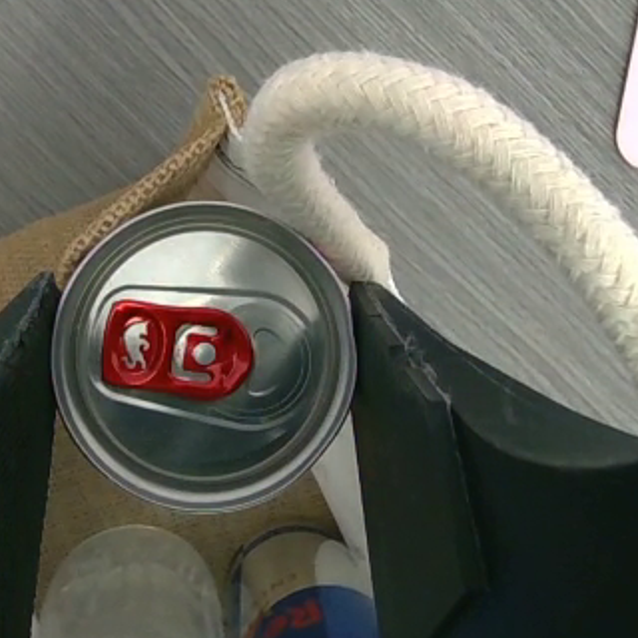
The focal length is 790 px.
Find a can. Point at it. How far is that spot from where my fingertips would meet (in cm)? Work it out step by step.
Where the fingertips would meet: pixel (215, 302), depth ≈ 14.9 cm
Can: pixel (202, 351), depth ≈ 12.9 cm
Forward = object depth − fingertip depth = 12.9 − 14.9 = -2.0 cm
Right of the fingertips ≈ -0.2 cm
Down from the fingertips ≈ 0.6 cm
Straight-line distance = √(forward² + right² + down²) = √((-2.0)² + (-0.2)² + 0.6²) = 2.1 cm
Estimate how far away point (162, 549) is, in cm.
27.8
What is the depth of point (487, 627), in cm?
7.4
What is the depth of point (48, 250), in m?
0.285
